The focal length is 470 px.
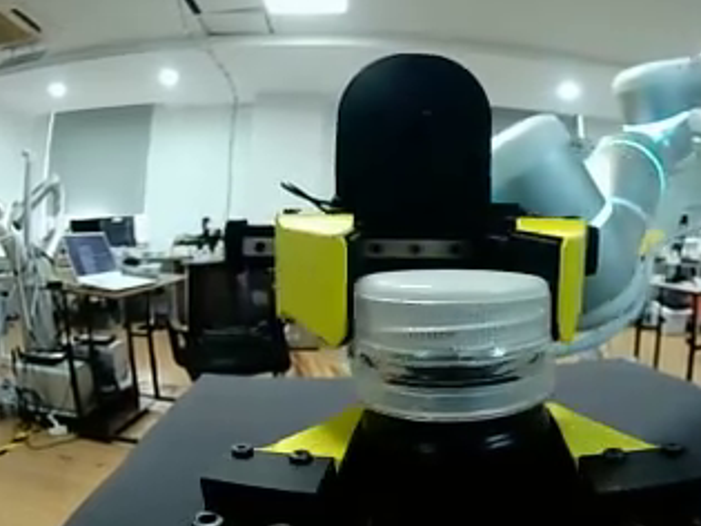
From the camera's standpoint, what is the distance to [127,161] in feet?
15.115

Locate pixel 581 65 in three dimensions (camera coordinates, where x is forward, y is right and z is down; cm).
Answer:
(320.7, 181.2, -158.1)

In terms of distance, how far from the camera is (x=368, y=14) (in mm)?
2888

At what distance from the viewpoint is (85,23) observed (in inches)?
109.06

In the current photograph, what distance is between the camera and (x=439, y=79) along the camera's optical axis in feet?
0.606

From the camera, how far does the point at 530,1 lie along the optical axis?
249.0 centimetres

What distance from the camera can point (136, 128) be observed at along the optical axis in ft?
15.062

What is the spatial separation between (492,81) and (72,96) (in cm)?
425.2

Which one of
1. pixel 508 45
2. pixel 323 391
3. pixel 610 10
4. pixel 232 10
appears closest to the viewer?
pixel 323 391

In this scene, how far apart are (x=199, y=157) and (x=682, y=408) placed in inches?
186.80

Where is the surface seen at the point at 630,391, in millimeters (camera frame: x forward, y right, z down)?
(551, 376, 187)

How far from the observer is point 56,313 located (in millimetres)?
2242

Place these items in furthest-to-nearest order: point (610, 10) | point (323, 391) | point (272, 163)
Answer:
point (272, 163) → point (610, 10) → point (323, 391)

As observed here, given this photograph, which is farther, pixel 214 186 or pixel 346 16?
pixel 214 186

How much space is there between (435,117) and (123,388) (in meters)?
2.641

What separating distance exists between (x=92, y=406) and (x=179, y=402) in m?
1.940

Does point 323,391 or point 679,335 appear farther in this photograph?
point 679,335

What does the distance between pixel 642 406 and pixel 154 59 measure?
3971mm

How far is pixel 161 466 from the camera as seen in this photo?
385 mm

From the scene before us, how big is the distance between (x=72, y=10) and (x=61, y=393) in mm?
2447

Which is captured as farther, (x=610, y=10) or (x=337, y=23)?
(x=337, y=23)

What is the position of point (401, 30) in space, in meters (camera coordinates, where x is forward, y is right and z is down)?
(3.101, 0.321, -1.673)

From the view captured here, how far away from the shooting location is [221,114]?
4572 millimetres
